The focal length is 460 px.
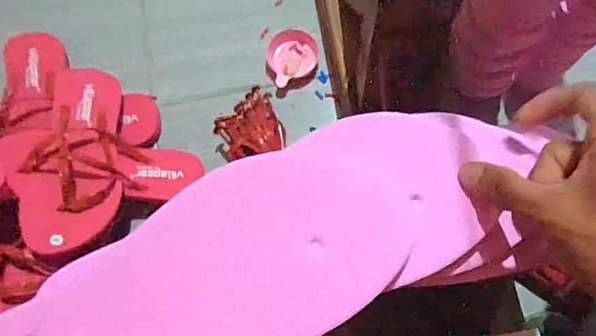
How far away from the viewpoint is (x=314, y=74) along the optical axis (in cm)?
67.3

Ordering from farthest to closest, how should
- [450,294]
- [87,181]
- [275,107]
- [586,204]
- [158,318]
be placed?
[275,107] → [87,181] → [450,294] → [158,318] → [586,204]

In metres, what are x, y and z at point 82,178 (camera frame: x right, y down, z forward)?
(-0.242, 0.014, 0.565)

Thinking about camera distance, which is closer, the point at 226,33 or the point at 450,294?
the point at 450,294

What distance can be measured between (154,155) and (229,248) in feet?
1.393

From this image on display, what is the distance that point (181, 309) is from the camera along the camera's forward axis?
230 millimetres

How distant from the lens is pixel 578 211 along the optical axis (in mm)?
183

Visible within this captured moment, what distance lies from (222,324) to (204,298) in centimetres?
1.6

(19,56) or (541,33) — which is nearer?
(541,33)

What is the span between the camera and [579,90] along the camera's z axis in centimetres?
21.8

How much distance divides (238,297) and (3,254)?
1.337 ft

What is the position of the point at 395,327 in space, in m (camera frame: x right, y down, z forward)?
(0.104, 0.169, 0.473)

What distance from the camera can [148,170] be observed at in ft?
2.032

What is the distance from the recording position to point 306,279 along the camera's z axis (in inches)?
9.11

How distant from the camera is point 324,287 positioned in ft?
0.754

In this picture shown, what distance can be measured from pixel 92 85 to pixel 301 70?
0.878ft

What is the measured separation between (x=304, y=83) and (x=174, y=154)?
0.661ft

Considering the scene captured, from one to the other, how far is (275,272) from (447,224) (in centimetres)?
9.3

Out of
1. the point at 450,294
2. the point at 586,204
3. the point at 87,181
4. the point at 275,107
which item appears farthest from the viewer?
the point at 275,107

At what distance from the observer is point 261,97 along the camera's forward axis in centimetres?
64.8

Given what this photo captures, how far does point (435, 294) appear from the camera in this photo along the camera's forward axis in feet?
1.567

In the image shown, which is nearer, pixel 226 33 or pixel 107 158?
pixel 107 158

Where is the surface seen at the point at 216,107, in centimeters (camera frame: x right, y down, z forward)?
(-14.3, -10.5, 87.6)
